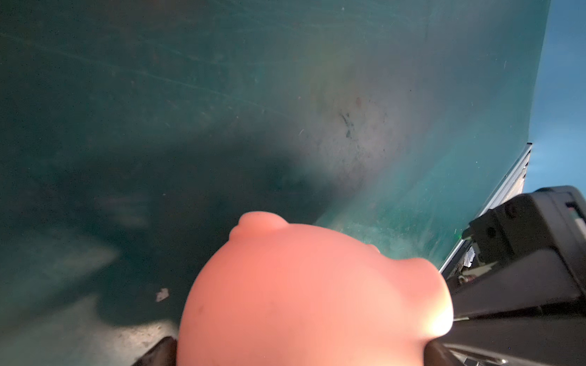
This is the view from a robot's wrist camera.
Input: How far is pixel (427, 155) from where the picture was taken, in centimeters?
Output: 24.5 centimeters
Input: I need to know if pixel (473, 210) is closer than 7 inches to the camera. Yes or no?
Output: no
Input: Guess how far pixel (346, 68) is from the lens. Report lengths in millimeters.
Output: 155 millimeters
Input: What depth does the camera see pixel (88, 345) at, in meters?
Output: 0.102 meters
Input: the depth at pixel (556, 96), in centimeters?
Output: 41.8 centimeters
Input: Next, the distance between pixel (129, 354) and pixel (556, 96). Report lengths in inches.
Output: 26.1 inches
